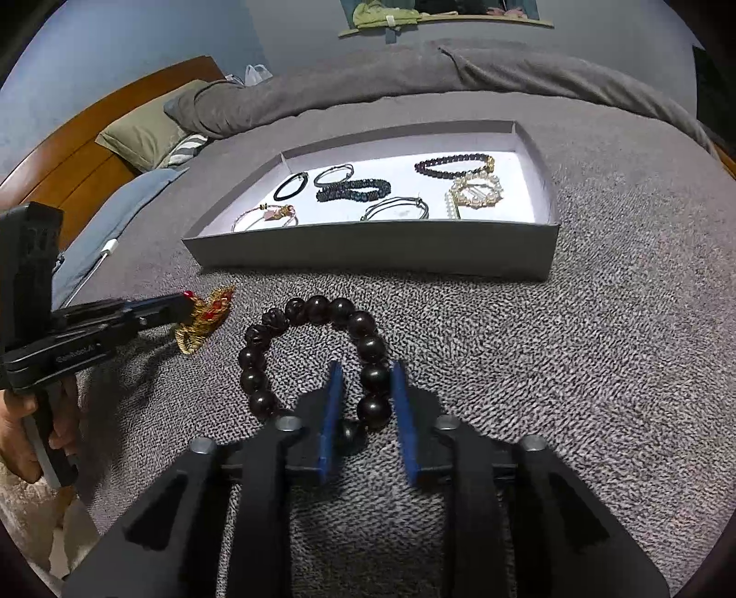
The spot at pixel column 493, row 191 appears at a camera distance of 0.19 meters.
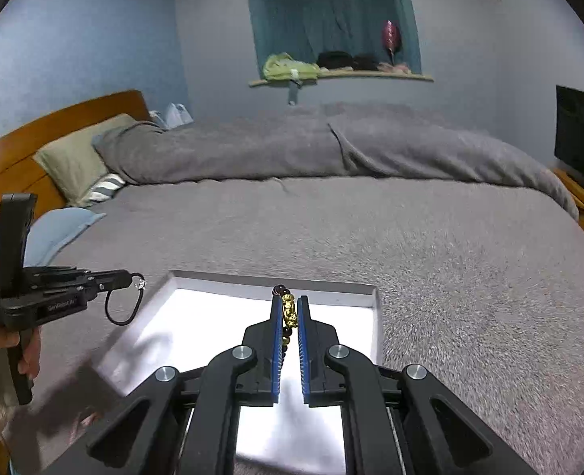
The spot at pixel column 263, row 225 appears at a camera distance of 0.47 meters.
